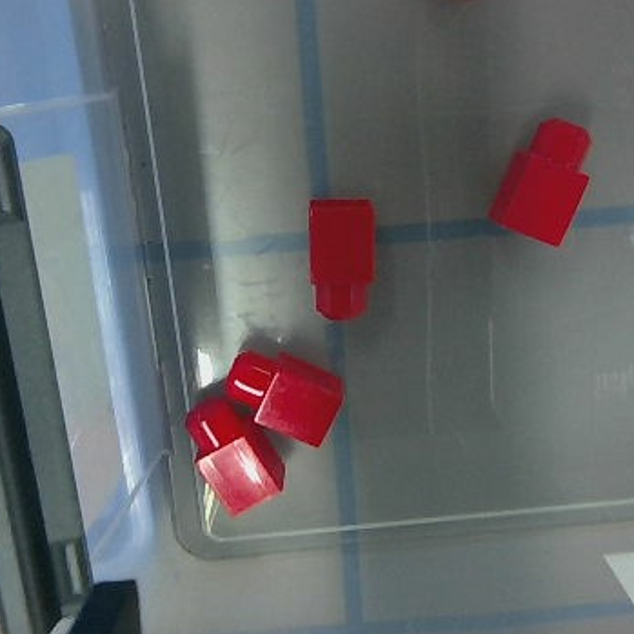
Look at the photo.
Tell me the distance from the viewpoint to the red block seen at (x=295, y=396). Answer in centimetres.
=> Roughly 41.1 cm
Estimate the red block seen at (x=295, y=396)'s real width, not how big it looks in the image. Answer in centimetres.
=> Roughly 3.7 cm
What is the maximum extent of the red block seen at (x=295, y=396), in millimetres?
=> Roughly 55 mm
